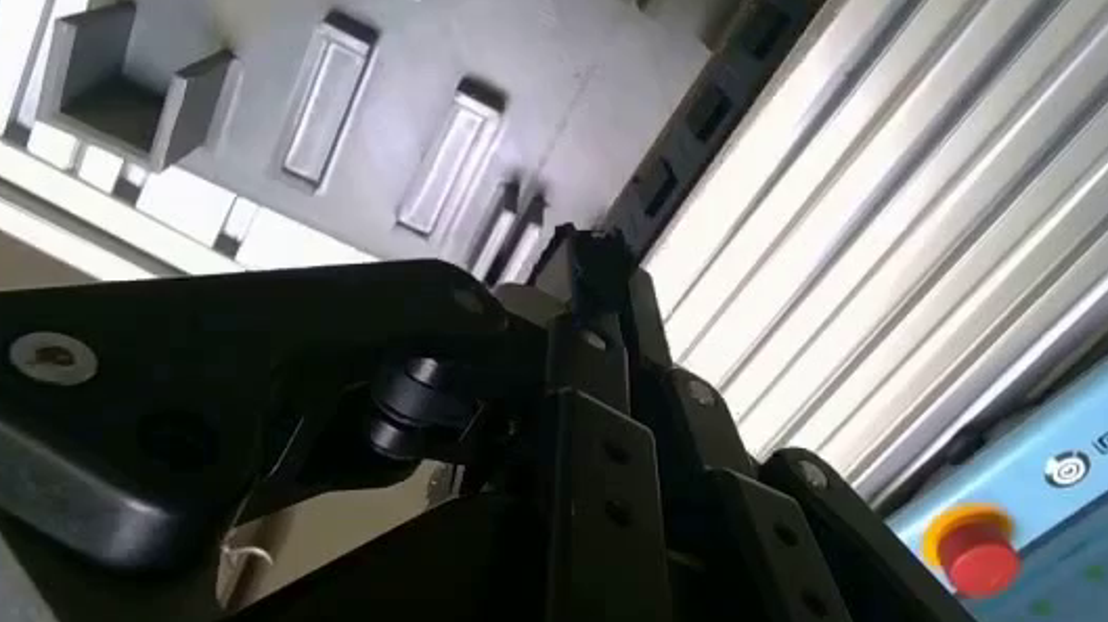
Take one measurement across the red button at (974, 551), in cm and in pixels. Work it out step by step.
Actual span: about 3.1 cm
Opposite edges: (960, 524), (998, 594)
Span in pixels = sqrt((998 - 960)^2 + (594 - 524)^2) = 80 px
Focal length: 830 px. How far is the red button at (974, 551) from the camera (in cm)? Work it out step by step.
Distance = focal length * actual span / span in pixels = 830 * 3.1 / 80 = 32.2 cm
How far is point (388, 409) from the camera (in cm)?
10.4
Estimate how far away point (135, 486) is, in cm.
6.4
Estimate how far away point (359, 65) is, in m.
0.271
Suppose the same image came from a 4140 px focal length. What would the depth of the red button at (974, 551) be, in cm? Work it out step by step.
Distance = focal length * actual span / span in pixels = 4140 * 3.1 / 80 = 160.4 cm
